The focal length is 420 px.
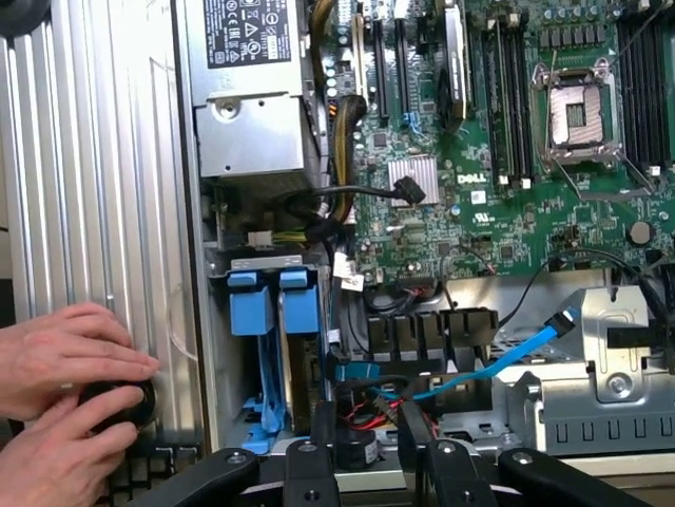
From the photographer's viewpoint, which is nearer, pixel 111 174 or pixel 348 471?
pixel 348 471

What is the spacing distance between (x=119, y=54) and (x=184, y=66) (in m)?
0.245

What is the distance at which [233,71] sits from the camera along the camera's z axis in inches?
9.75

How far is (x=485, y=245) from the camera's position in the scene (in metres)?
0.392

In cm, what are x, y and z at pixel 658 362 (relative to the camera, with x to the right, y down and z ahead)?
(24.2, 7.8, 30.9)

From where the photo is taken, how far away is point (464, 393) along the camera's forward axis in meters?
0.311

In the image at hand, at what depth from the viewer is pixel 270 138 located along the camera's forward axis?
0.249m

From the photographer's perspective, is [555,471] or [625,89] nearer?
[555,471]

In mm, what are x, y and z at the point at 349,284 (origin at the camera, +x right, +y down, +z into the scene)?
(10, 21, 338)

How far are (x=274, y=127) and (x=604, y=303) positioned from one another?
26.9cm

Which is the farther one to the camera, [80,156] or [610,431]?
[80,156]

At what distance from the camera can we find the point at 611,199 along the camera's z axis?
381mm

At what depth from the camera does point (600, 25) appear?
0.385 meters

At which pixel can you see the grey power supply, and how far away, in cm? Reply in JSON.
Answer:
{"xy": [254, 106], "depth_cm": 24.9}

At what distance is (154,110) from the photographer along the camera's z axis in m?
0.427

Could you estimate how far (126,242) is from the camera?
43.1 centimetres

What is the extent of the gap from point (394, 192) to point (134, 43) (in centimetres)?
32.5

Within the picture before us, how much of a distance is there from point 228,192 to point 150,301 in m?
0.208
